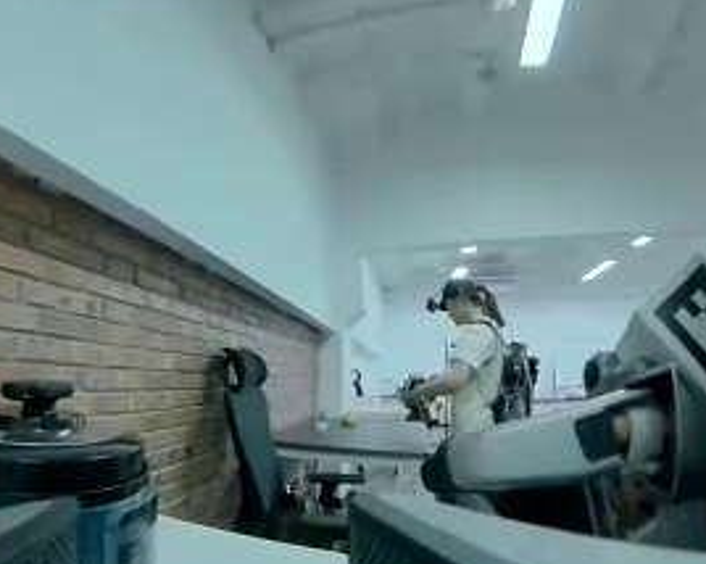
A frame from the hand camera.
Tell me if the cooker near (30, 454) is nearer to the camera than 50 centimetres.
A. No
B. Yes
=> B.
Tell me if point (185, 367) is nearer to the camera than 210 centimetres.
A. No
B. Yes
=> B.
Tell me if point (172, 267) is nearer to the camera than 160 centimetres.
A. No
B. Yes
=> B.
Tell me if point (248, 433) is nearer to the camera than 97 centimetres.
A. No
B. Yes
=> A.
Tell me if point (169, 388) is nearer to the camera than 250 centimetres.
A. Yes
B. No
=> A.
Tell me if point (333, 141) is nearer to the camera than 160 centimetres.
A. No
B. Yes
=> A.
